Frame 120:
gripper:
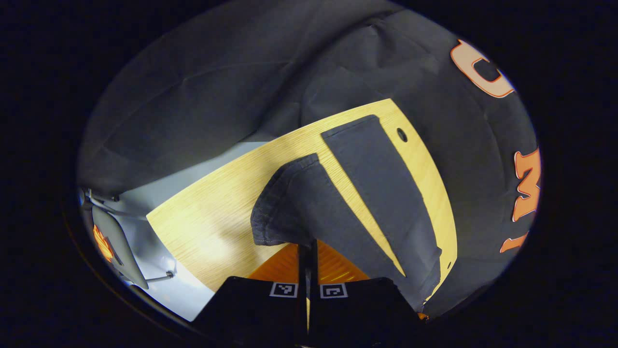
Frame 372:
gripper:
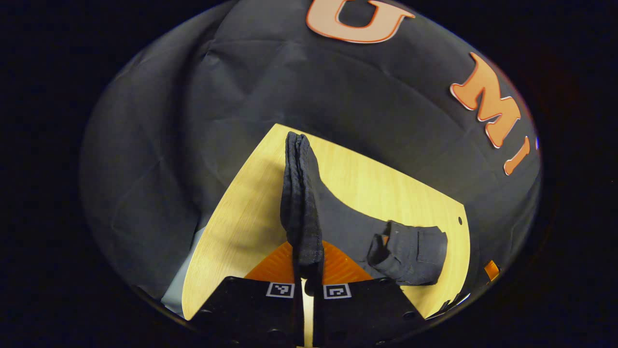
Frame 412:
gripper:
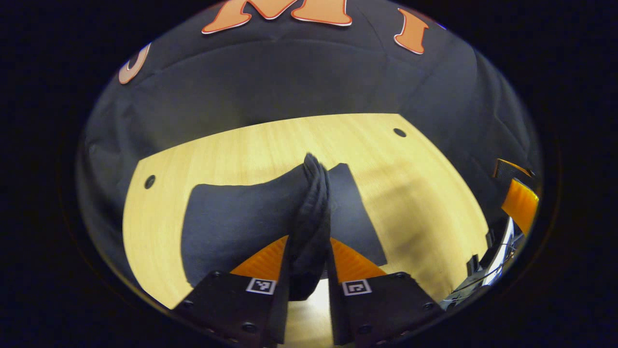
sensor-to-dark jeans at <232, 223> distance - 0.213 meters
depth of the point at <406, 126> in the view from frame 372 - 0.382 meters
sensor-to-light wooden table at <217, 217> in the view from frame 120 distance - 0.175 meters
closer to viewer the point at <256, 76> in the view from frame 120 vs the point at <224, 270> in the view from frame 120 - the point at <224, 270> in the view from frame 120
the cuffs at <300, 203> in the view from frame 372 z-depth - 0.170 meters
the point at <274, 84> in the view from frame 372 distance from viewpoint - 0.409 meters
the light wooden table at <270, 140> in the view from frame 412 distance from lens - 0.348 meters
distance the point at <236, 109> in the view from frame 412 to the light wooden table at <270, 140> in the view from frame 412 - 0.134 meters
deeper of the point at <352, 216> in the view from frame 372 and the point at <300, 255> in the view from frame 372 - the point at <352, 216> in the view from frame 372
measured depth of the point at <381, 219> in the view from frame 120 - 0.287 meters
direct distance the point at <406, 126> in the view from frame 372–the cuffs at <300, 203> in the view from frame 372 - 0.428 meters
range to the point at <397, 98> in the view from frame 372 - 0.329 meters
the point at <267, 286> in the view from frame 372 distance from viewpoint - 0.066 meters
